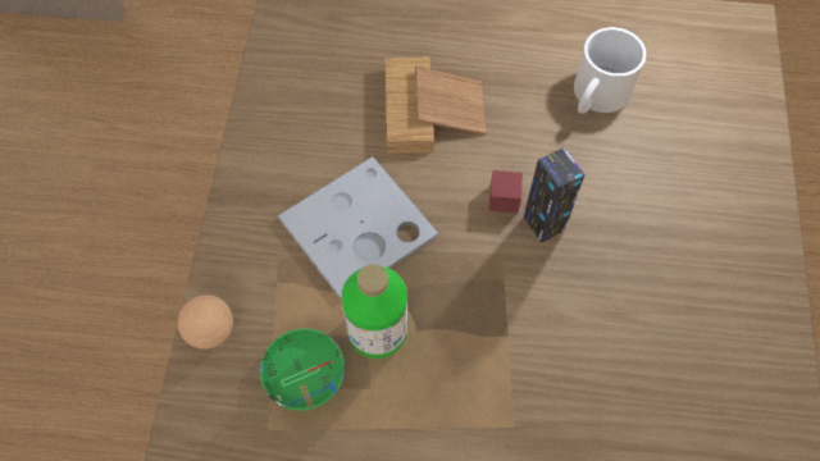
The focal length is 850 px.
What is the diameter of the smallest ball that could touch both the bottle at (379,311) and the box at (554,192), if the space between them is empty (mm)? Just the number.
190
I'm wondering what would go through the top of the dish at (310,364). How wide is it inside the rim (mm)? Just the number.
89
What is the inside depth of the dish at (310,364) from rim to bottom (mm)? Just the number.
13
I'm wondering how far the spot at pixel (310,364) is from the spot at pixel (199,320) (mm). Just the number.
132
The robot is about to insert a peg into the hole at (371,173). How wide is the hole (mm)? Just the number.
14
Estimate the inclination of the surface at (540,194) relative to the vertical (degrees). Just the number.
0
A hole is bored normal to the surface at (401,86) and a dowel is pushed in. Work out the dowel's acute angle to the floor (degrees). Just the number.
90
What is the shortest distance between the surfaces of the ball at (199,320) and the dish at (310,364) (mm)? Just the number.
45
